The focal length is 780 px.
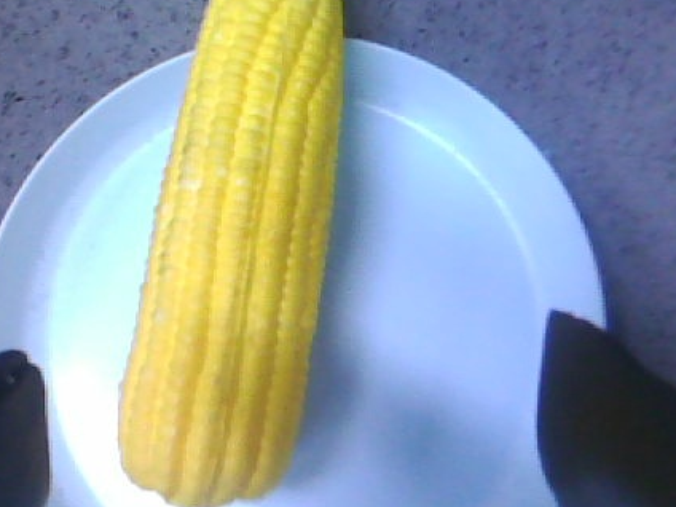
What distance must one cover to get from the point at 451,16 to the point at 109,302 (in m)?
0.149

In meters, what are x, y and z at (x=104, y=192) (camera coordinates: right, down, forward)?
(-0.077, -0.020, 0.252)

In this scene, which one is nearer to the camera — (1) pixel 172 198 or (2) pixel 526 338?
(1) pixel 172 198

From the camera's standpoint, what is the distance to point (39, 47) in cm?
27.3

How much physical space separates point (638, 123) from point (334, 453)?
0.459ft

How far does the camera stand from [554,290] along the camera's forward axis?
0.765ft

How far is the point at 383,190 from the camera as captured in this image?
25.1cm

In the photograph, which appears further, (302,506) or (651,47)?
(651,47)

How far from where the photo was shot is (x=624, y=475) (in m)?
0.097

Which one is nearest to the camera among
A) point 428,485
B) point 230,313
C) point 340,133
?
point 230,313

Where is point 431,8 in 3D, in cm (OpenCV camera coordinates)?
(3.2, -8.4, 26.8)

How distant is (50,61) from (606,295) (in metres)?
0.202

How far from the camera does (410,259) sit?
24.7 cm

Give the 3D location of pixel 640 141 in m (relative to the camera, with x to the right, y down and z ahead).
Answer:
(0.095, -0.036, 0.254)

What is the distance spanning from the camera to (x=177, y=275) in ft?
0.657

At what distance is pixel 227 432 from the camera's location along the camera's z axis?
0.199 meters

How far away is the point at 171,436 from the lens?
19.8 centimetres

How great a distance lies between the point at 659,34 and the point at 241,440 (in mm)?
186

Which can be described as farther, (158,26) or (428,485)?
(158,26)

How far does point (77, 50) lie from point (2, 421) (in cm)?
20.4

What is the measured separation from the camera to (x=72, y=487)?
9.27 inches

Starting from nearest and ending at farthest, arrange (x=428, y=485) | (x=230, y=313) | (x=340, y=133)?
1. (x=230, y=313)
2. (x=428, y=485)
3. (x=340, y=133)

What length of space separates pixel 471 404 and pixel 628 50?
12.6 cm
